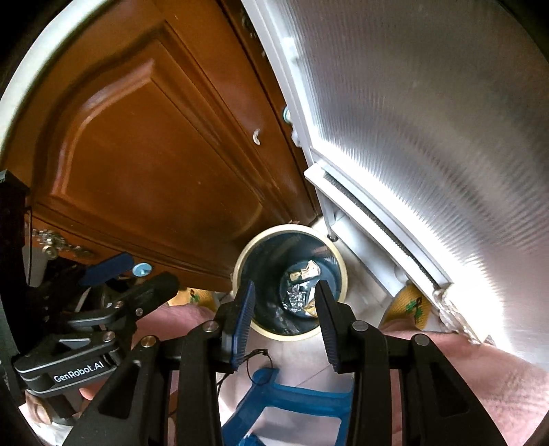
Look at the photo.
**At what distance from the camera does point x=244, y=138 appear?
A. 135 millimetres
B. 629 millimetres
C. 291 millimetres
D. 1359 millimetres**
C. 291 millimetres

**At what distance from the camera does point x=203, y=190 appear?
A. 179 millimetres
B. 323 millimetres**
B. 323 millimetres

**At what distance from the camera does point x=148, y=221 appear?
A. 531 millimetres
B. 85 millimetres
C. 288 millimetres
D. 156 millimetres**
C. 288 millimetres

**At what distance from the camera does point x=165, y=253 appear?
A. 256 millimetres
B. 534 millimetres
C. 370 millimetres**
C. 370 millimetres

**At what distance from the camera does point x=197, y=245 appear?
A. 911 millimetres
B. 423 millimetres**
B. 423 millimetres

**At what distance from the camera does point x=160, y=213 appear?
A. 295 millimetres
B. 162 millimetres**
A. 295 millimetres

